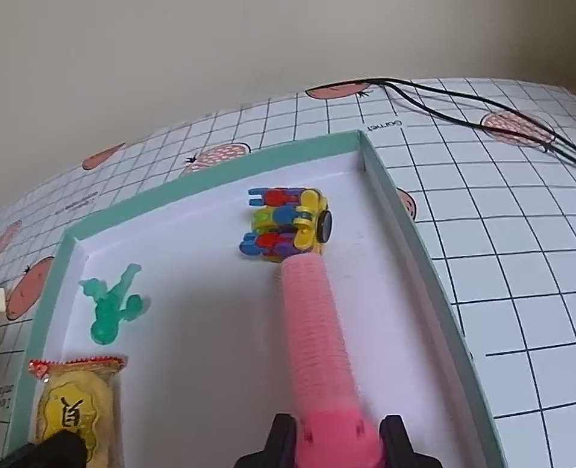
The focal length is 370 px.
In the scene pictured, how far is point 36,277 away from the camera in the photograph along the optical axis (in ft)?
0.953

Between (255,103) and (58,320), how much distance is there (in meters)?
0.285

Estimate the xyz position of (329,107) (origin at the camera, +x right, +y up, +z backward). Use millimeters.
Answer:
(36, 123, -342)

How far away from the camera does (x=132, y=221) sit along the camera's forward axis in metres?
0.262

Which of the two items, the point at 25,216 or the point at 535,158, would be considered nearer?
the point at 535,158

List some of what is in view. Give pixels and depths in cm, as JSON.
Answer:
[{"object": "multicoloured block toy", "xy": [288, 224], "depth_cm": 18.2}, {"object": "yellow snack packet", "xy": [76, 415], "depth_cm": 14.0}, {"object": "teal-rimmed white tray", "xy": [469, 385], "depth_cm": 11.1}, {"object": "pink hair roller", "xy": [314, 324], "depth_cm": 13.7}]

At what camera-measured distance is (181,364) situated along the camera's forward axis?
0.176 metres

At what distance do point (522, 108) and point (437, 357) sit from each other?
0.904ft

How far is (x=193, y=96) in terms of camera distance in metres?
0.431

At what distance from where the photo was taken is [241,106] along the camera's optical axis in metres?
0.393

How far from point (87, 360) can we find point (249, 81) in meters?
0.353

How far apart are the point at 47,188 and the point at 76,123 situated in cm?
9.7

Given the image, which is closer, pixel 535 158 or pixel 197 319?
pixel 197 319

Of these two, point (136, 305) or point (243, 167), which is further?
point (243, 167)

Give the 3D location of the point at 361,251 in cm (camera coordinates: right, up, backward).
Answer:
(4.0, -0.9, -19.8)

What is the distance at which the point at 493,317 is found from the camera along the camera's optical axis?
0.501 ft

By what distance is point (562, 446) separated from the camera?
0.101m

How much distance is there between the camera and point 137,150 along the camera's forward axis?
0.398 m
